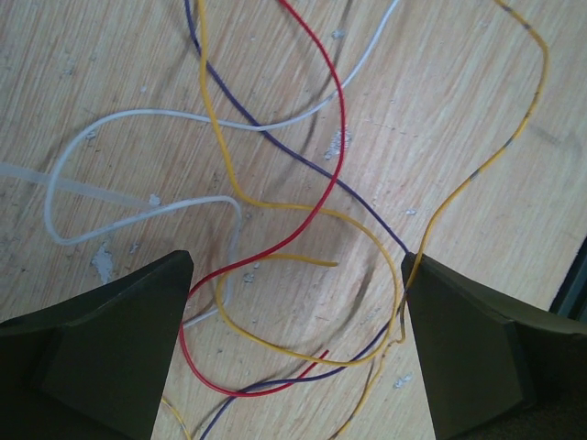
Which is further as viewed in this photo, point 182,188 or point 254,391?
point 254,391

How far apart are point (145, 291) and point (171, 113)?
76 mm

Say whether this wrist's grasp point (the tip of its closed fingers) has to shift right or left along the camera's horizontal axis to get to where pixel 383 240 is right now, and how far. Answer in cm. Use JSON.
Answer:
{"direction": "right", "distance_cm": 5.2}

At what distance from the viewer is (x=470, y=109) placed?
0.176 m

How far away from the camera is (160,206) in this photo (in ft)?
0.503

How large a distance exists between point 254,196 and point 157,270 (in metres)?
0.059

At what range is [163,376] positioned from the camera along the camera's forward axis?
0.121m

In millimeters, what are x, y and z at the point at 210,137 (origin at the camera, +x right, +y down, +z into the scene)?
(-35, -35, 151)

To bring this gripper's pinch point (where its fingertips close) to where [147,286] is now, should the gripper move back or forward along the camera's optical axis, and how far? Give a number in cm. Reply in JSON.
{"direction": "back", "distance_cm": 4.3}

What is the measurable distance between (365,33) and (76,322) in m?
0.152

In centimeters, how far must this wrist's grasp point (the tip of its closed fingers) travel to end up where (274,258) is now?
1.9

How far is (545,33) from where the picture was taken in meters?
0.175

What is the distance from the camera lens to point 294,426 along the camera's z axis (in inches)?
7.71

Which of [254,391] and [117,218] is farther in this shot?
[254,391]

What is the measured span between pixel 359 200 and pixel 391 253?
0.036 meters

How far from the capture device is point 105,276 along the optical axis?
15.5 centimetres

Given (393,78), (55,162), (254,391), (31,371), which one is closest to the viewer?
(31,371)

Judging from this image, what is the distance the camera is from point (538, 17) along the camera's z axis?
0.173 meters

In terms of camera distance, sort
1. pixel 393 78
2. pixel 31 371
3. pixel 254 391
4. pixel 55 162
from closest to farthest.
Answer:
1. pixel 31 371
2. pixel 55 162
3. pixel 393 78
4. pixel 254 391

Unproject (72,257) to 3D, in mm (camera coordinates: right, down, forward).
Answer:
(-93, 15, 150)

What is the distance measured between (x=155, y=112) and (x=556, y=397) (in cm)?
15.0

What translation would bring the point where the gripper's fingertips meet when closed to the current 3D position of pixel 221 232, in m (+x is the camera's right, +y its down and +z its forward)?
(-0.026, -0.013, 0.012)

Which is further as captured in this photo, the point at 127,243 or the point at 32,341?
the point at 127,243

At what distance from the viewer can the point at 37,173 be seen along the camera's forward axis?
0.457ft

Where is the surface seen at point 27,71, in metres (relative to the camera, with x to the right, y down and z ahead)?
(-0.098, -0.055, 0.131)

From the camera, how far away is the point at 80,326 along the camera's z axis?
0.246 feet

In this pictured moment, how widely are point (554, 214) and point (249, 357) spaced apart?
7.39 inches
